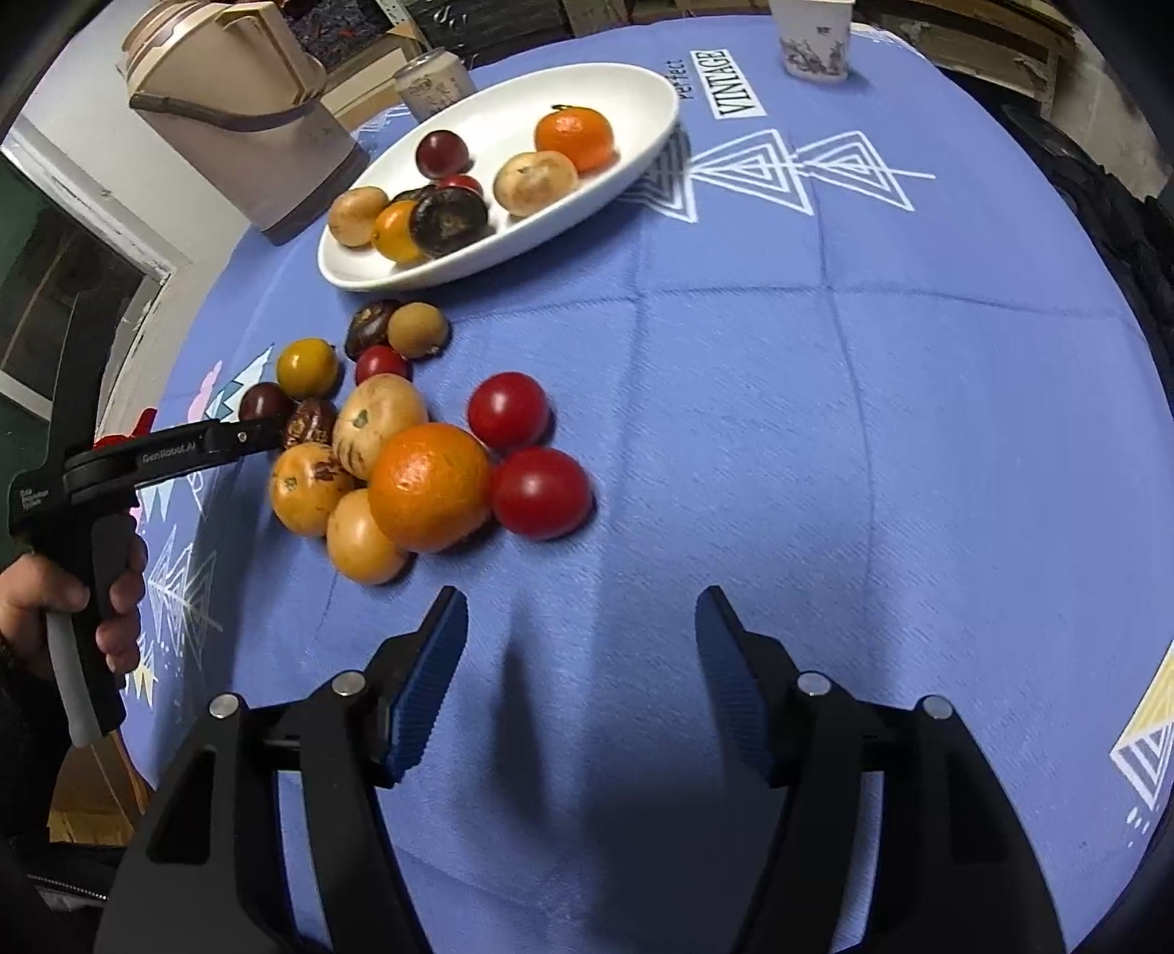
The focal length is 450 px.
> Give me the width of the small red tomato @ <540, 492>, please. Measure in centimetres. Round it. Number only.
3
> Let me know the depth of the small red tomato @ <540, 492>. Measure in centimetres. Round it. Number only.
14
